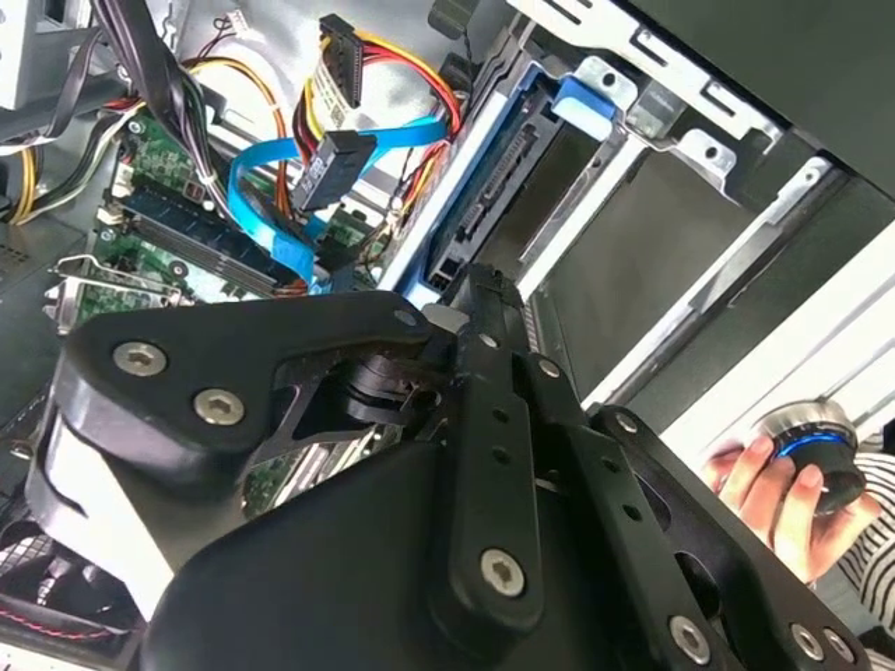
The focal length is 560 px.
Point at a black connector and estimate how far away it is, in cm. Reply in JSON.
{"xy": [343, 154], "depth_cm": 13.3}
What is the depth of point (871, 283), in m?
0.344
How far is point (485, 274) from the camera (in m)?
0.155
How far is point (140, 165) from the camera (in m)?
0.303
